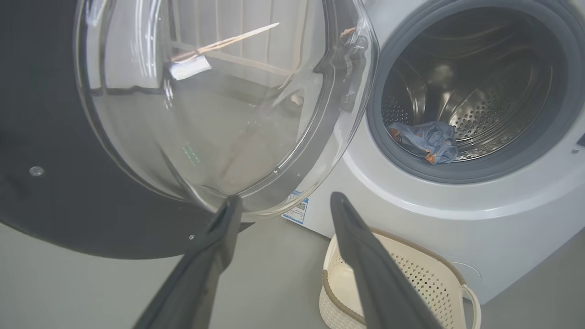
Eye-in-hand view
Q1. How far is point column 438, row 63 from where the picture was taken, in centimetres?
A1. 62.3

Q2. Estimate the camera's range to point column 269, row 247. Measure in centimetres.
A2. 60.4

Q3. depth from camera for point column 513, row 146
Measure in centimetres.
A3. 38.4

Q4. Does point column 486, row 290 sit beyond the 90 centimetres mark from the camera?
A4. Nope

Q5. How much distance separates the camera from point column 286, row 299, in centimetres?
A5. 49.7

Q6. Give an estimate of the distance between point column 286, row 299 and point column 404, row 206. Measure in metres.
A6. 0.335

